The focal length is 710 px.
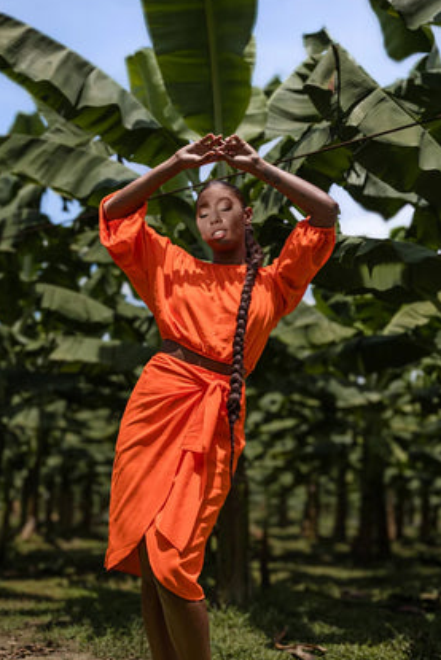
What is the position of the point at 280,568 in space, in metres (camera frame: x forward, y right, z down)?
(13.77, 1.18, 4.67)

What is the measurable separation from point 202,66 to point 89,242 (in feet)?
15.7

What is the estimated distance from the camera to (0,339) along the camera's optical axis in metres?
11.1

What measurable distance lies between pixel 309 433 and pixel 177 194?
1303 cm

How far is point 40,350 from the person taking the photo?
1323 cm

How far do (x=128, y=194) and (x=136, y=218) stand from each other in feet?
0.36

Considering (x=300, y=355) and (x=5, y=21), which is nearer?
(x=5, y=21)

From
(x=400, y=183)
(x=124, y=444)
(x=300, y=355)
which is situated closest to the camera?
(x=124, y=444)

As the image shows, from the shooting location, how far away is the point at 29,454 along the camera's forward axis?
22078 millimetres

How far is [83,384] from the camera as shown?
12370 millimetres

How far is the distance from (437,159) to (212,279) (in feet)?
8.17

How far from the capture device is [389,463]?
2207 cm

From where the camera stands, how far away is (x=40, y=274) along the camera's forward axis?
37.6 ft

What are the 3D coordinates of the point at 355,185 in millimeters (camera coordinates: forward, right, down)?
(6234, 1166, -1248)

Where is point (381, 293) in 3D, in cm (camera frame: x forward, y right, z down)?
(622, 139, -31)

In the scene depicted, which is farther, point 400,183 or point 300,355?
point 300,355

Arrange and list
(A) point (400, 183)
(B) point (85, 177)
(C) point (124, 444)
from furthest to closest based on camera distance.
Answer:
(B) point (85, 177) > (A) point (400, 183) > (C) point (124, 444)

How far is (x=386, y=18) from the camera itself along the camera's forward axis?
22.9 feet

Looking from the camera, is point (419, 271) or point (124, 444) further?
point (419, 271)

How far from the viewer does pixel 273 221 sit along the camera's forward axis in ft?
20.6

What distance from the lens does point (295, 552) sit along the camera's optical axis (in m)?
18.5

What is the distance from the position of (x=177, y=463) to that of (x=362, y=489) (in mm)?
12965

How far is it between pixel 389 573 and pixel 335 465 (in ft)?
29.6
